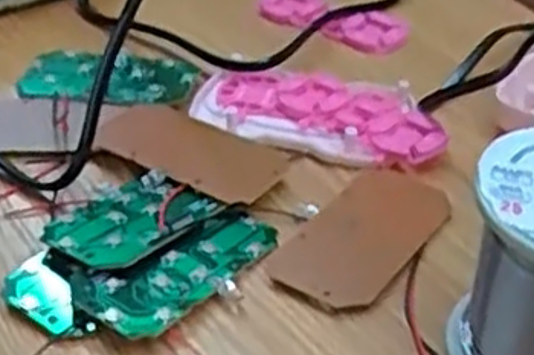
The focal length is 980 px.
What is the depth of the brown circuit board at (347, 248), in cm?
33.8
